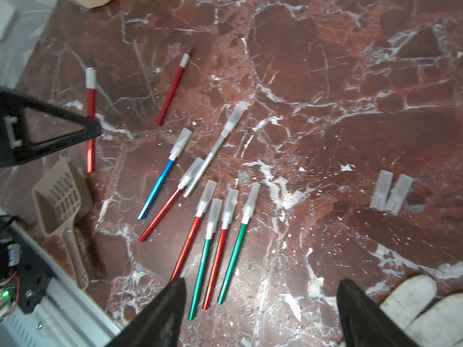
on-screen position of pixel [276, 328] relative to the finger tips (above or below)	below
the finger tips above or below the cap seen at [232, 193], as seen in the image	below
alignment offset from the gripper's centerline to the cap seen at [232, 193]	3.6 cm to the left; 4.3 cm down
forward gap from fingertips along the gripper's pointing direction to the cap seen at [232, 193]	15.0 cm
